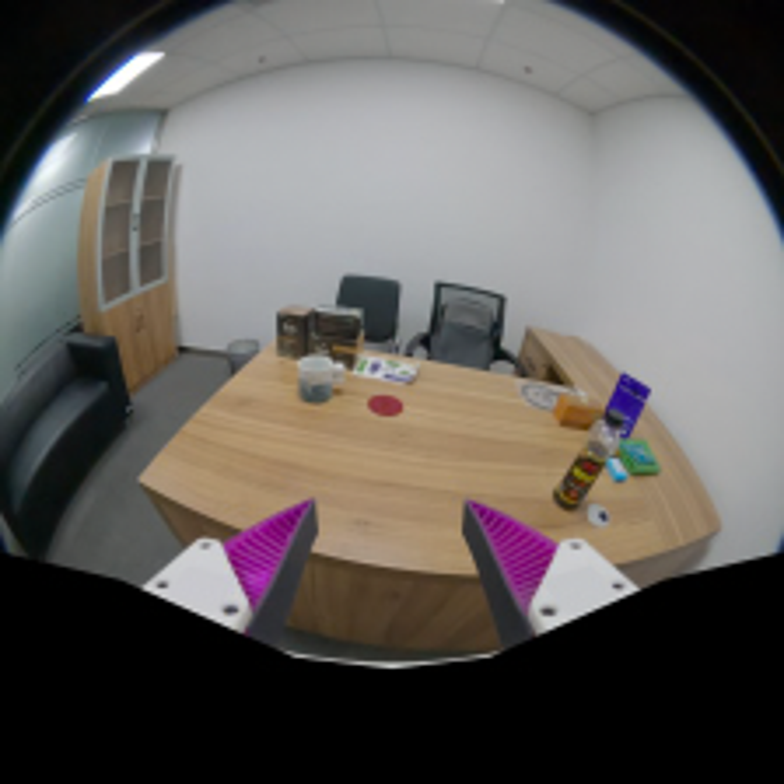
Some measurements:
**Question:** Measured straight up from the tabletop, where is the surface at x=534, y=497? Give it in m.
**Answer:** 0.00 meters.

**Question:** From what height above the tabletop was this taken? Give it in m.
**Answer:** 0.44 meters.

